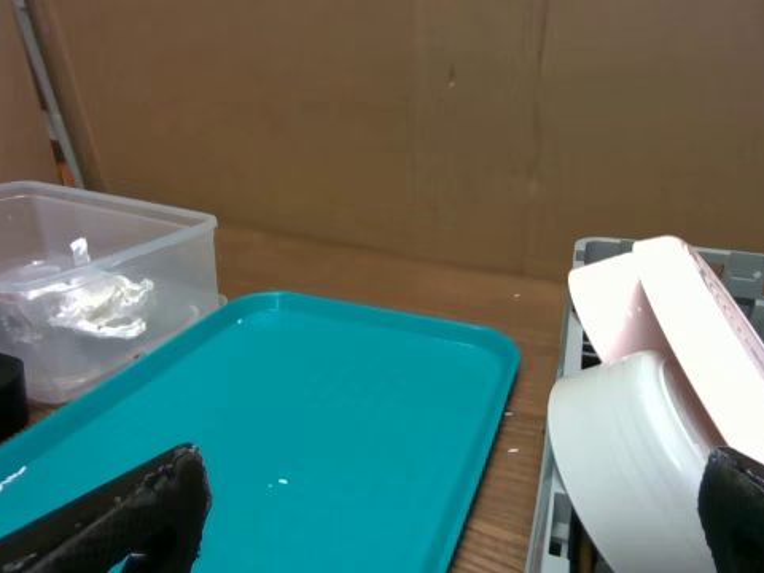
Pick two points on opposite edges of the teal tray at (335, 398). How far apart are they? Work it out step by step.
Actual size ≈ 32.0 cm
Edge pixels: (26, 432), (495, 432)
Size in pixels = 495 - 26 = 469 px
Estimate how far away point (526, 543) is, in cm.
29.5
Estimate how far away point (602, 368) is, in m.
0.234
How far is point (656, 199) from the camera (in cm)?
55.5
